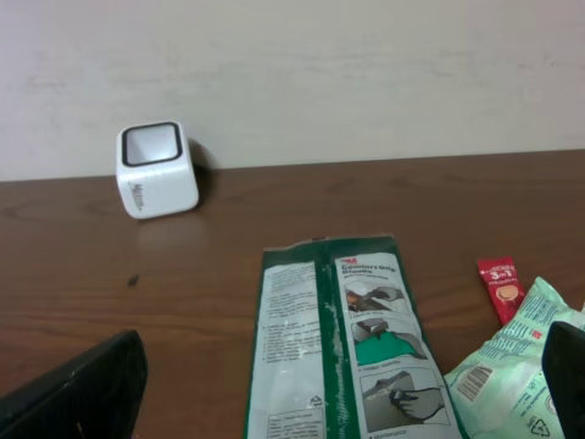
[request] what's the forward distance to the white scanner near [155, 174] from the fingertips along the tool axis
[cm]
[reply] 37.0 centimeters
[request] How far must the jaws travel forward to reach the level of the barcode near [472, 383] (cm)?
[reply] 11.9 centimeters
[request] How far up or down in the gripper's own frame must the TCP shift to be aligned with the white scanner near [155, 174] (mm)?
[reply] 76 millimeters down
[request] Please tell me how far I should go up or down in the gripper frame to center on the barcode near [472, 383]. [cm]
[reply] 13.5 centimeters down
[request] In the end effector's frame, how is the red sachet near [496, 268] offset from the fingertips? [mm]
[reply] 144 millimeters right; 122 millimeters down; 240 millimeters forward
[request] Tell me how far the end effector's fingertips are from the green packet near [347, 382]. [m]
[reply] 0.180 meters
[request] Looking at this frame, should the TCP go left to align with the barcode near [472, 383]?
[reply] no
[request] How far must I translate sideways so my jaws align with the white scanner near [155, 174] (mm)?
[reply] 218 millimeters left
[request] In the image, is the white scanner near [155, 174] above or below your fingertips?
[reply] above
